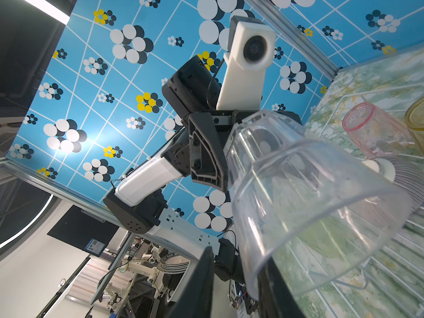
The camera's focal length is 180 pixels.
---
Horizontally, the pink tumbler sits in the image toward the right.
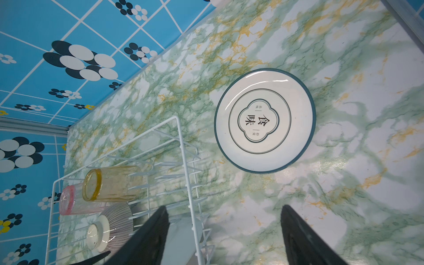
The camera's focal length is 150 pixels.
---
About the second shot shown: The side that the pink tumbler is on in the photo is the left.
